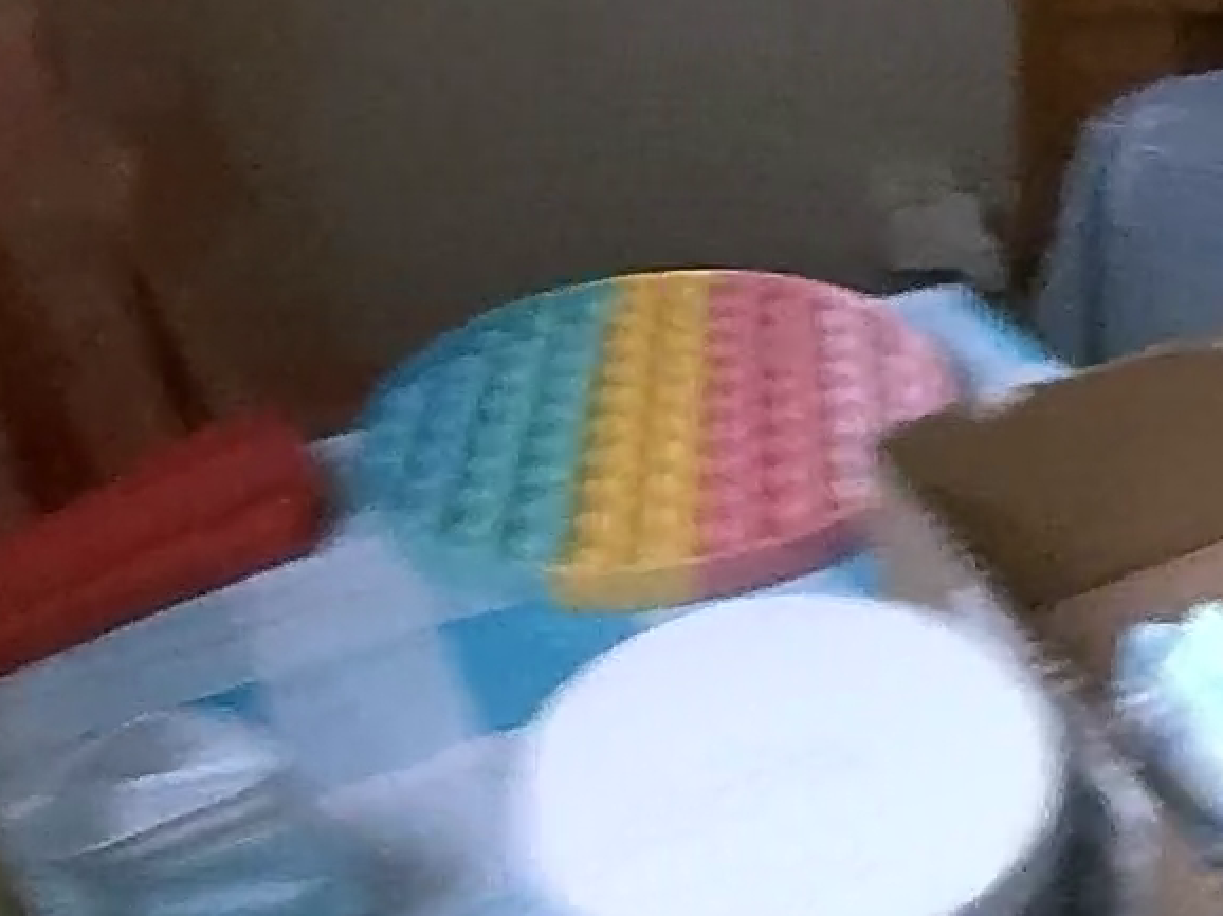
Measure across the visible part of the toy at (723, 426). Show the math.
Real span ≈ 20.0 cm
Edge pixels: (362, 492), (951, 385)
Span in the image = √((951 - 362)² + (492 - 385)²) = 599 px
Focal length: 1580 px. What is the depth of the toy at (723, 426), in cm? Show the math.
Depth = focal length · real span / span in the image = 1580 · 20.0 / 599 = 52.8 cm
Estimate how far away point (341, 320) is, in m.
1.204
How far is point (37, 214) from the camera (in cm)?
60.5
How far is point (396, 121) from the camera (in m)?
1.135
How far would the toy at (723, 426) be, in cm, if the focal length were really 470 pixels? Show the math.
Depth = focal length · real span / span in the image = 470 · 20.0 / 599 = 15.7 cm
